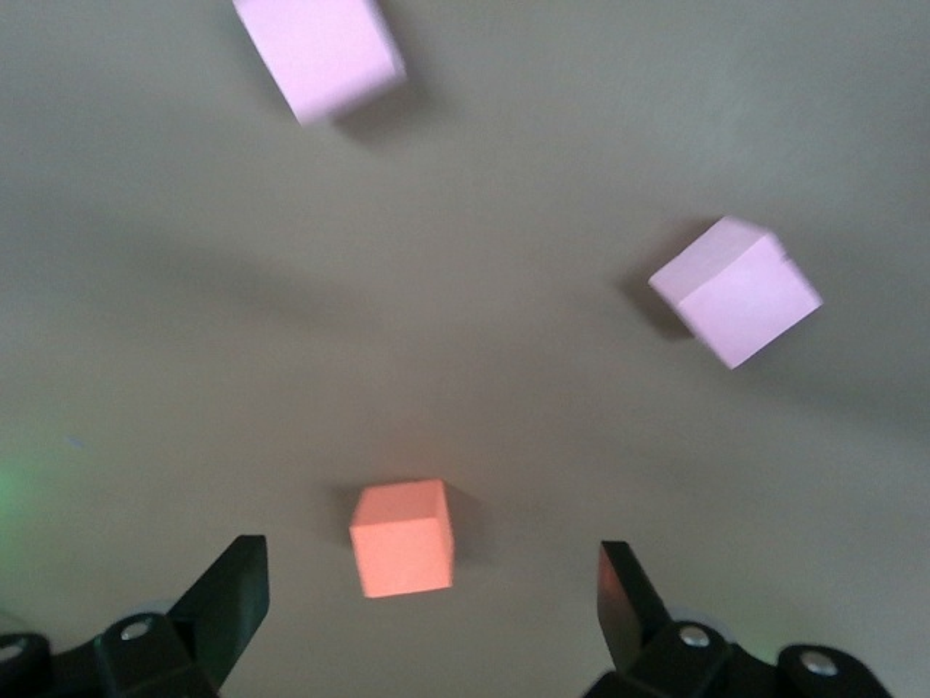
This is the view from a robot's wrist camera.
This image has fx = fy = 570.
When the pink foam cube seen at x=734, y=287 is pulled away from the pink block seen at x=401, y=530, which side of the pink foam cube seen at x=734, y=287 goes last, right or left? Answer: left
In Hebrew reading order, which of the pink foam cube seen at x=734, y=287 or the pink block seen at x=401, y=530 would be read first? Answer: the pink foam cube
